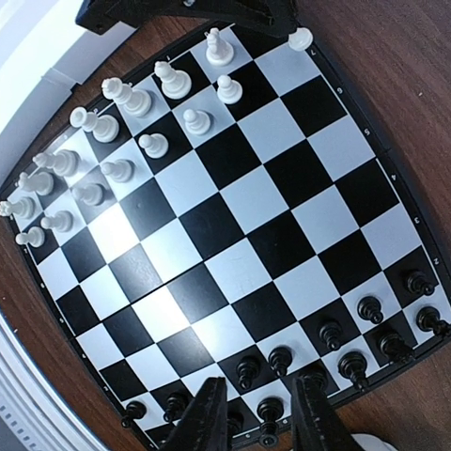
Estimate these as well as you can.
1. distance from fingertips to the white chessman located at (132,99)?
The separation between the fingertips and the white chessman located at (132,99) measures 6.9 inches.
2. Am I, at my fingertips, closer than 2 inches to the board located at (250,237)? (yes/no)
No.
